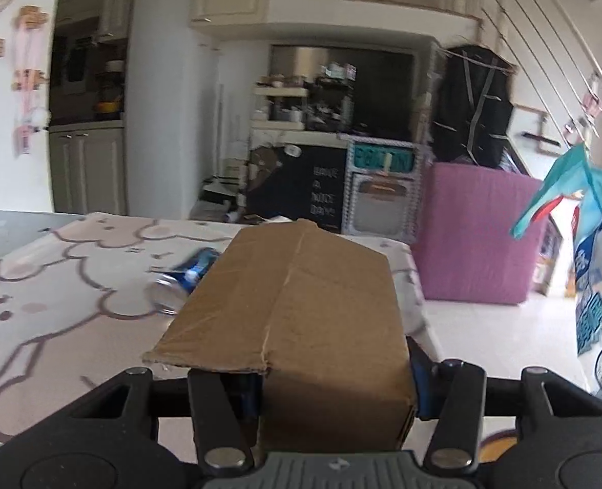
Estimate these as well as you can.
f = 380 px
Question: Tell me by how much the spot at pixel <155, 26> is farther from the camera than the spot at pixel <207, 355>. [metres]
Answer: 1.89 m.

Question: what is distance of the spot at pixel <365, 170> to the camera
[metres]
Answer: 2.13 m.

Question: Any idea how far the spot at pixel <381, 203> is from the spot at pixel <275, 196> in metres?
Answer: 0.65 m.

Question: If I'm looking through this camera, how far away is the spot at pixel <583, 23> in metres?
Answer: 1.88 m.

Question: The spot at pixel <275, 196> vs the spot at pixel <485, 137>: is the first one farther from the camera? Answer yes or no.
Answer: Yes.

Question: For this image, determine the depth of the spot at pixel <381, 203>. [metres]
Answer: 2.18 m.

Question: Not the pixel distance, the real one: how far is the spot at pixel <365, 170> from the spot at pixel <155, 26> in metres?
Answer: 1.61 m.

